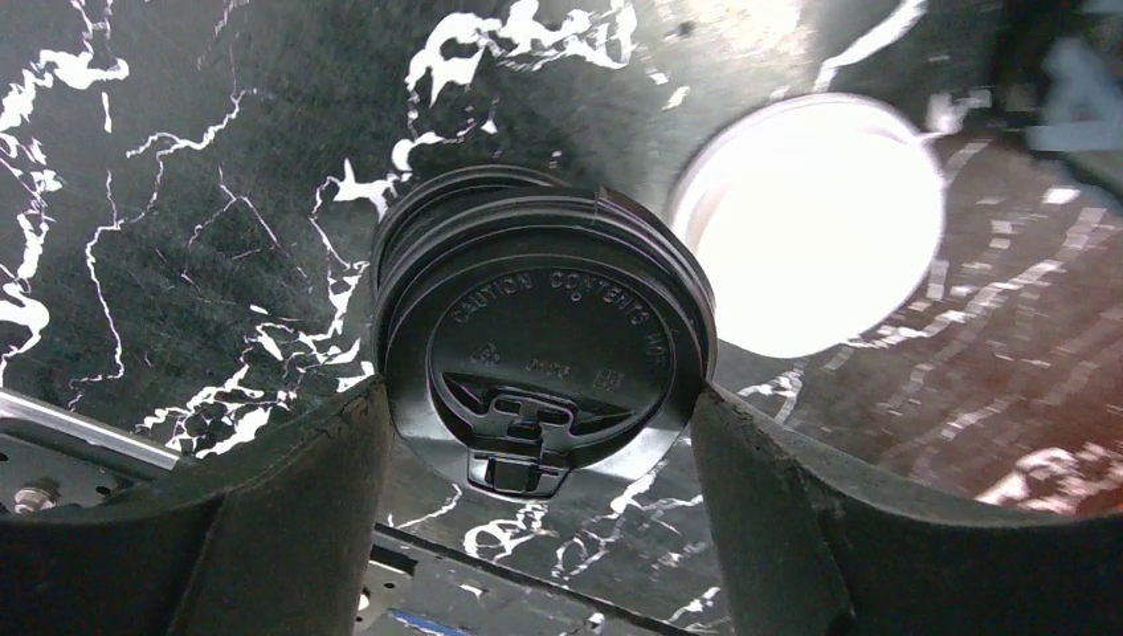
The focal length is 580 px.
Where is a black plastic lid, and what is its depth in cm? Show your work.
Location: (543, 314)
Opposite edges: (375, 334), (714, 327)
Size in the image = sqrt((714 - 375)^2 + (334 - 327)^2) = 339 px
Actual size ≈ 8.0 cm
Distance from the camera = focal length * actual size / size in the image = 580 * 8.0 / 339 = 13.7 cm
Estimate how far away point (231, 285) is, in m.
0.202
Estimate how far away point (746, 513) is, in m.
0.108
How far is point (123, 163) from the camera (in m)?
0.176
